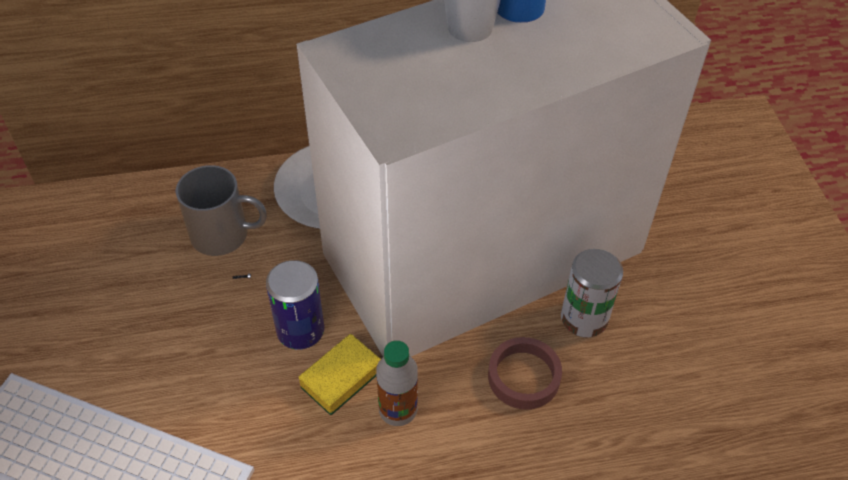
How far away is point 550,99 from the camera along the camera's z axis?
0.98m

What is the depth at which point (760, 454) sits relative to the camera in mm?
1147

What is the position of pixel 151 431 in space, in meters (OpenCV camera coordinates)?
(-0.343, 0.241, 1.143)

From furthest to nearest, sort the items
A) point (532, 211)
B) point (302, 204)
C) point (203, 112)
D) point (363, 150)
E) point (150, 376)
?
1. point (203, 112)
2. point (302, 204)
3. point (150, 376)
4. point (532, 211)
5. point (363, 150)

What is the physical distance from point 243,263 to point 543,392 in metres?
0.47

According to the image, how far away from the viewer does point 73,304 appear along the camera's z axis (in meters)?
1.28

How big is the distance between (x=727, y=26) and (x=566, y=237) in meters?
2.10

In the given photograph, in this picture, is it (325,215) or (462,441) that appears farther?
(325,215)

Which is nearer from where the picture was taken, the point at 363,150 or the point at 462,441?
the point at 363,150

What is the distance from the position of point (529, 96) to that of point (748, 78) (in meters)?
2.10

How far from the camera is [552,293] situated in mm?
1298

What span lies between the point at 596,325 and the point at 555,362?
0.261 feet

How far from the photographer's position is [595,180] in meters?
1.13

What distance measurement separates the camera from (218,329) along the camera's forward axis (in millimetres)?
1255

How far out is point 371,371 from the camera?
46.80 inches

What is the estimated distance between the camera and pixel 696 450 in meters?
1.15

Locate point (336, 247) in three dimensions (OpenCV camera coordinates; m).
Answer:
(-0.119, 0.010, 1.240)
